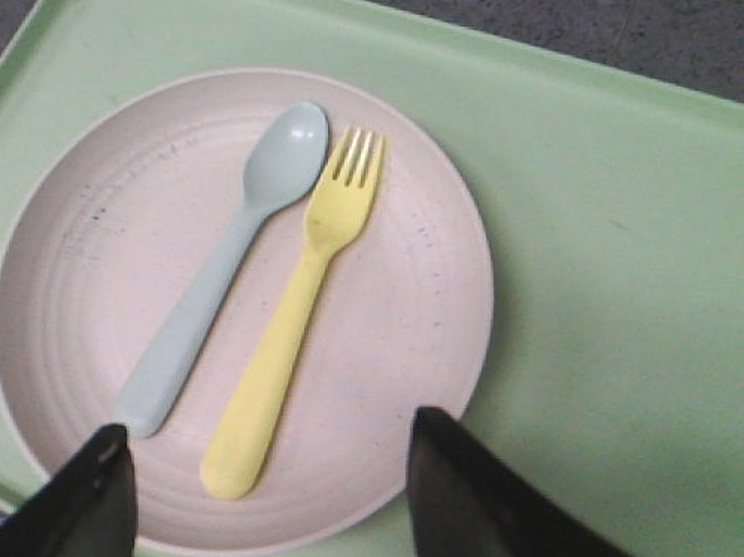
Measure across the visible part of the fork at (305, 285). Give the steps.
True size ≈ 16.4 cm
Opposite edges: (219, 496), (370, 131)
Size in the image = √((370 − 219)² + (496 − 131)²) = 395 px
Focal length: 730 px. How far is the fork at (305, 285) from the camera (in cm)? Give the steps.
Depth = focal length × true size / size in the image = 730 × 16.4 / 395 = 30.3 cm
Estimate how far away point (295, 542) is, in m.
0.249
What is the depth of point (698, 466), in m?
0.265
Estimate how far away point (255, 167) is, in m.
0.325
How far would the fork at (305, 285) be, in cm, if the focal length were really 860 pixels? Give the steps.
Depth = focal length × true size / size in the image = 860 × 16.4 / 395 = 35.7 cm
